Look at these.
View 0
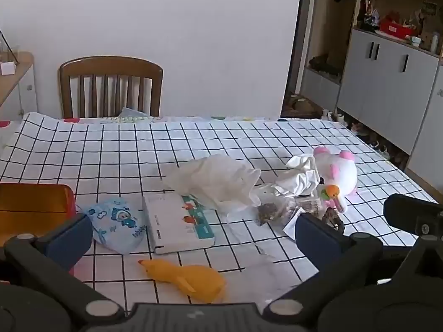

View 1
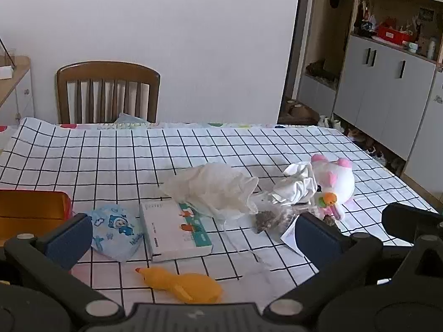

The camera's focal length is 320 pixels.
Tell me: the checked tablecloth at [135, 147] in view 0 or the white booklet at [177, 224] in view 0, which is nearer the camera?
white booklet
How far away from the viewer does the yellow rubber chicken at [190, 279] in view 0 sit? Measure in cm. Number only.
35.0
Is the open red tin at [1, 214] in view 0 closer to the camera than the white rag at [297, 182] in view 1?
yep
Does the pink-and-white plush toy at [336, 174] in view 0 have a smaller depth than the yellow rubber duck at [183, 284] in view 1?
nope
